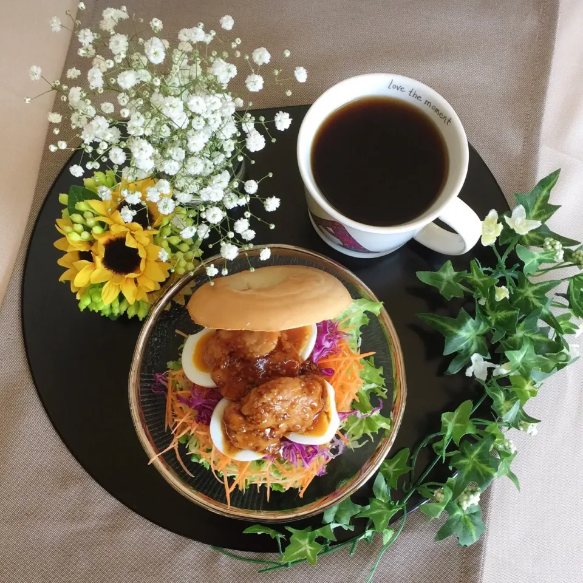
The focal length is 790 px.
Query: How far is the halved boiled egg at 320,423 from where the picture was taken? Reply in plain English.
Result: Approximately 467 mm.
Query: quick check: the baby's breath flowers or the black round tray closer to cam? Reply in plain English.
Result: The baby's breath flowers is nearer the lens.
Query: How far into the scene is the white coffee mug, counting from the camera? Reply in plain English.
Result: It's roughly 441 mm from the lens.
Query: Length of the straight line joining the surface at 396,82 and the white coffee mug at 410,229? Reply in plain English.
Result: I'd say 87 mm.
